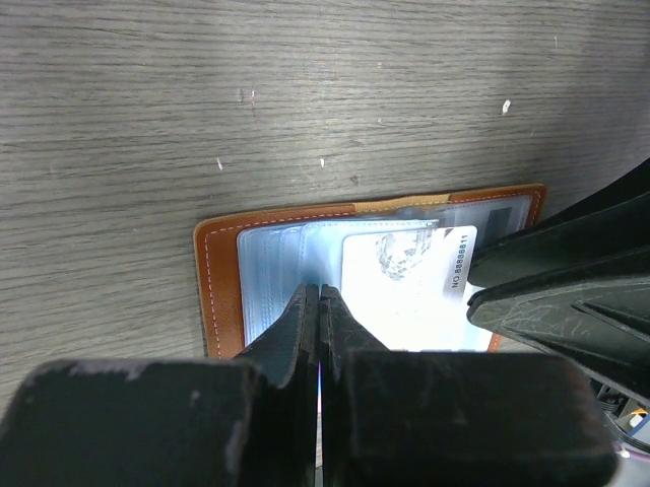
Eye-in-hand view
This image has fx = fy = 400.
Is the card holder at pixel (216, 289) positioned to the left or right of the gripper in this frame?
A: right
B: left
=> B
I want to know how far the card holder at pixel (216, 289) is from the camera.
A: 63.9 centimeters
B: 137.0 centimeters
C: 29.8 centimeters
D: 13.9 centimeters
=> D
